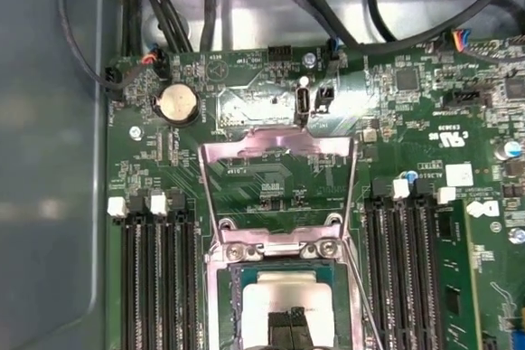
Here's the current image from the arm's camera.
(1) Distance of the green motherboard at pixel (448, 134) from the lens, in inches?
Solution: Approximately 7.4 in.
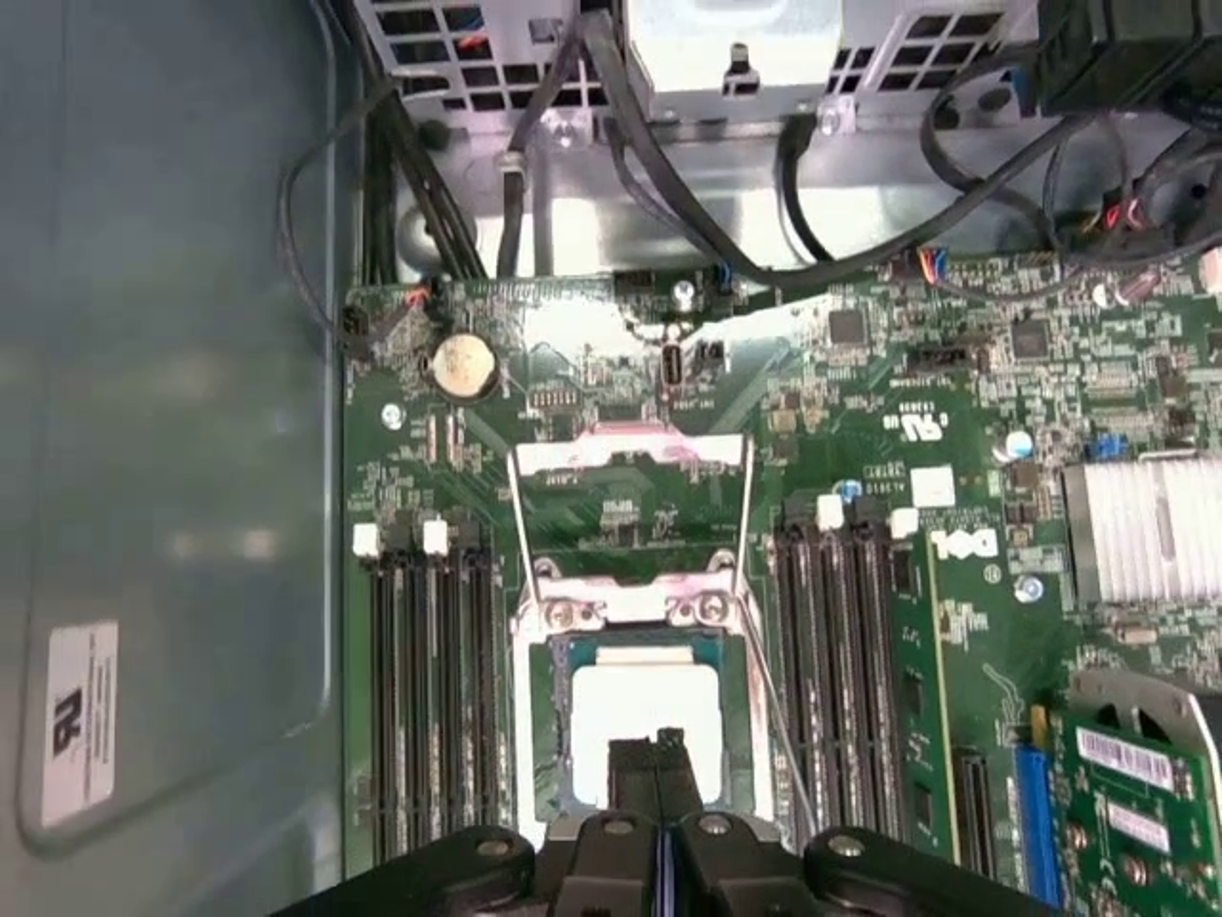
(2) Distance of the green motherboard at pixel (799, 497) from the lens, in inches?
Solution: Approximately 9.2 in.
